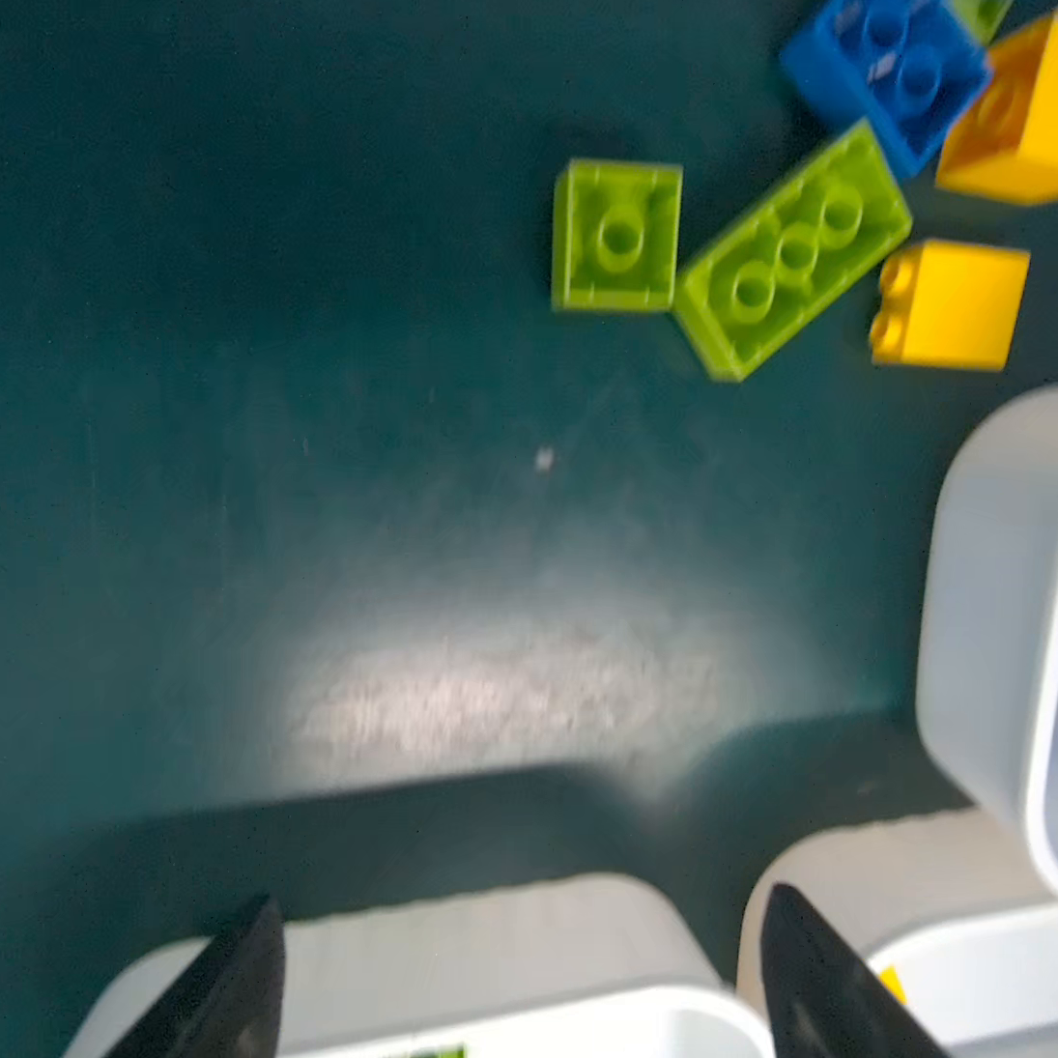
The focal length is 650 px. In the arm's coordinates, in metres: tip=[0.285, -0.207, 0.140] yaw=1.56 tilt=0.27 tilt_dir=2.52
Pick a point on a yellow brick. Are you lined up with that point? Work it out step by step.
Yellow brick: pixel (1050, 138)
Going straight down, the gripper lands at: (454, 598)
Error right in the image: about 0.164 m
Error up in the image: about 0.128 m
Image right, in the arm's axes = (cos(yaw), sin(yaw)) = (cos(1.56), sin(1.56)) = (0.011, 1.000)
Image up, in the arm's axes = (-sin(yaw), cos(yaw)) = (-1.000, 0.011)
Move = error right * image right + error up * image up = 0.164 * (0.011, 1.000) + 0.128 * (-1.000, 0.011) = (-0.126, 0.165) m
Goal = tip + move = (0.285, -0.207) + (-0.126, 0.165) = (0.159, -0.042) m
Distance to move = sqrt((-0.126)^2 + 0.165^2) = 0.208 m
Lined up (within 0.02 m)? 0.208 >= 0.02, so no
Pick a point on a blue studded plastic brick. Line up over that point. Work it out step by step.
Blue studded plastic brick: pixel (883, 58)
Going straight down, the gripper lands at: (454, 598)
Error right in the image: about 0.116 m
Error up in the image: about 0.146 m
Image right, in the arm's axes = (cos(yaw), sin(yaw)) = (cos(1.56), sin(1.56)) = (0.011, 1.000)
Image up, in the arm's axes = (-sin(yaw), cos(yaw)) = (-1.000, 0.011)
Move = error right * image right + error up * image up = 0.116 * (0.011, 1.000) + 0.146 * (-1.000, 0.011) = (-0.145, 0.118) m
Goal = tip + move = (0.285, -0.207) + (-0.145, 0.118) = (0.140, -0.089) m
Distance to move = sqrt((-0.145)^2 + 0.118^2) = 0.187 m
Lined up before moving (within 0.02 m)? 0.187 >= 0.02, so no
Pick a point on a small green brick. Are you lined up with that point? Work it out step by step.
Small green brick: pixel (619, 203)
Going straight down, the gripper lands at: (454, 598)
Error right in the image: about 0.046 m
Error up in the image: about 0.111 m
Image right, in the arm's axes = (cos(yaw), sin(yaw)) = (cos(1.56), sin(1.56)) = (0.011, 1.000)
Image up, in the arm's axes = (-sin(yaw), cos(yaw)) = (-1.000, 0.011)
Move = error right * image right + error up * image up = 0.046 * (0.011, 1.000) + 0.111 * (-1.000, 0.011) = (-0.110, 0.047) m
Goal = tip + move = (0.285, -0.207) + (-0.110, 0.047) = (0.175, -0.160) m
Distance to move = sqrt((-0.110)^2 + 0.047^2) = 0.120 m
Lined up (within 0.02 m)? 0.120 >= 0.02, so no
